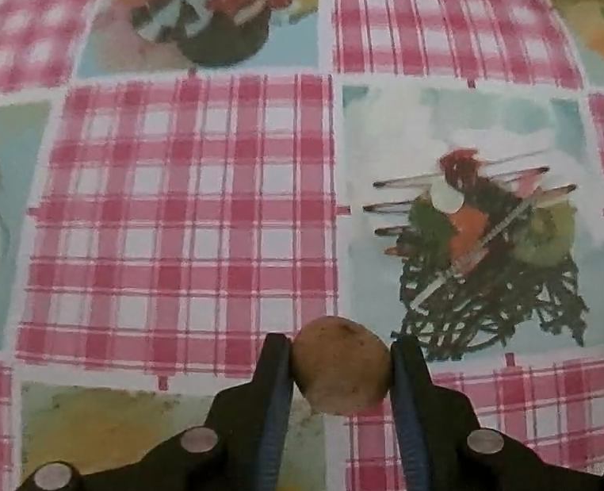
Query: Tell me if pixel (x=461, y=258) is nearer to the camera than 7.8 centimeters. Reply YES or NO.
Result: NO
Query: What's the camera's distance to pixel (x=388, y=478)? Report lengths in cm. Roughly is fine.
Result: I'd estimate 15 centimeters.
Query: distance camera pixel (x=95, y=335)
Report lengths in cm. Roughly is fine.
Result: It's 16 centimeters away.
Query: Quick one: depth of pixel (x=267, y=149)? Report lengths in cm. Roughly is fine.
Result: About 19 centimeters from the camera.
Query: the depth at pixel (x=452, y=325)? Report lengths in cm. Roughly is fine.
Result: Close to 17 centimeters.
